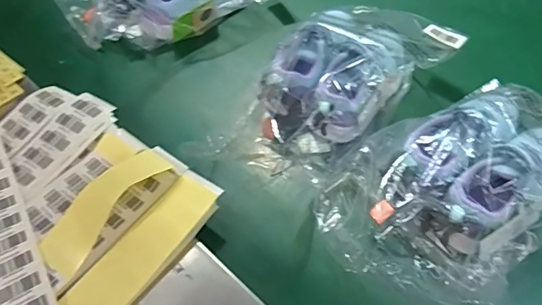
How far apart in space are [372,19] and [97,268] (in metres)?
0.443

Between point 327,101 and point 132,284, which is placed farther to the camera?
point 327,101

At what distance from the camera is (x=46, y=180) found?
1.645ft

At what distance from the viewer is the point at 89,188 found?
0.464 m

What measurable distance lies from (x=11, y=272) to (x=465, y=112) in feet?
1.544

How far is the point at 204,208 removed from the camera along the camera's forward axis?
1.497 feet

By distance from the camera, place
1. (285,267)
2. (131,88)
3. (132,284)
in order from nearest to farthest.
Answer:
(132,284)
(285,267)
(131,88)

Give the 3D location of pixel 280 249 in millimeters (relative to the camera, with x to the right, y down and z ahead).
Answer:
(12, 105, 484)

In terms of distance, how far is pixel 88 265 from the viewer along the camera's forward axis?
1.442 ft

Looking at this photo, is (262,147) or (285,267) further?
(262,147)

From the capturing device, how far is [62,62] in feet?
2.188

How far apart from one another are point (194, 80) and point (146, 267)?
277mm

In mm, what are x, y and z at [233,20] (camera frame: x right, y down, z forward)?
(-55, -201, 689)

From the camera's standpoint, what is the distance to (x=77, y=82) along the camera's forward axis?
64.5cm

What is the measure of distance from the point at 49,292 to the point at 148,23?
1.277 ft

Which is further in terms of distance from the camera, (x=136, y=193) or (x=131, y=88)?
(x=131, y=88)

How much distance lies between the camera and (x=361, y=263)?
39.4 cm

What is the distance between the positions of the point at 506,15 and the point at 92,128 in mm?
639

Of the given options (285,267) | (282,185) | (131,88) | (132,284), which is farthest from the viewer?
(131,88)

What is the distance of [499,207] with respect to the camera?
16.32 inches

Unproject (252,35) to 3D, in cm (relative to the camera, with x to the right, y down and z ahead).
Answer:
(-2.5, -17.3, 66.5)

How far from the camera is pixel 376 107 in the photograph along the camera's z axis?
55.3cm

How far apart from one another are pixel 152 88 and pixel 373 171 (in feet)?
1.073
